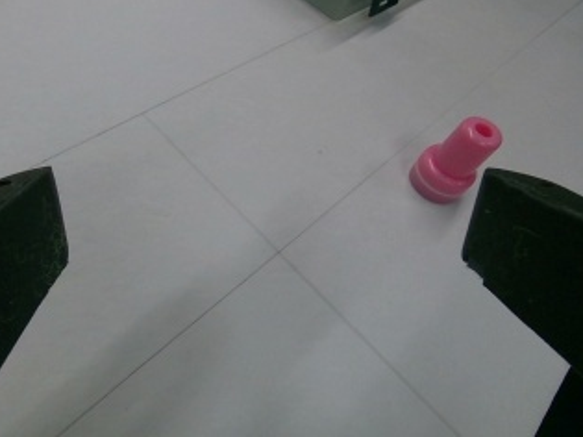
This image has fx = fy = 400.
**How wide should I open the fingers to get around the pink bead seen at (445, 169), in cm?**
Around 2.0 centimeters, I'd say.

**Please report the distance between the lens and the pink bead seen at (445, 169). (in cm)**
17.6 centimeters from the camera.

